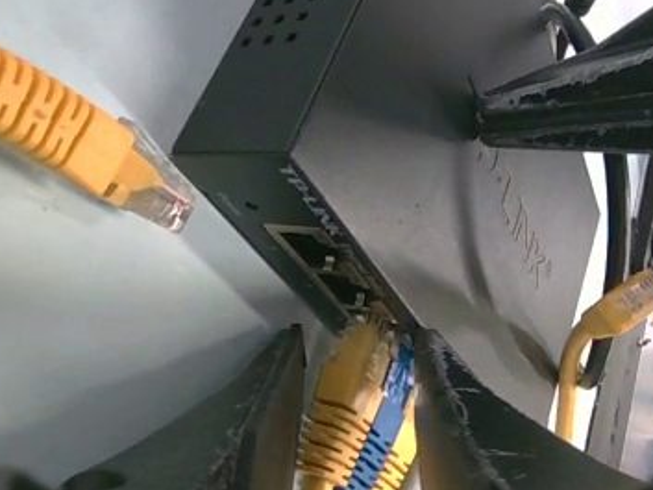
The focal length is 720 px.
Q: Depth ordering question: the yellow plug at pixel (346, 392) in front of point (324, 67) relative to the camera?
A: no
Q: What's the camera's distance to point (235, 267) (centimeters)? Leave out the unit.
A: 13.9
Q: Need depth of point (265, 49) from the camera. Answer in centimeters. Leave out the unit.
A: 12.6
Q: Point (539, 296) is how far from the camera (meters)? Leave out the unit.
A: 0.216
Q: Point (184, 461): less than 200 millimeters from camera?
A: yes
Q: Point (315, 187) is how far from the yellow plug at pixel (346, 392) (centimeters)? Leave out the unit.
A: 4.8
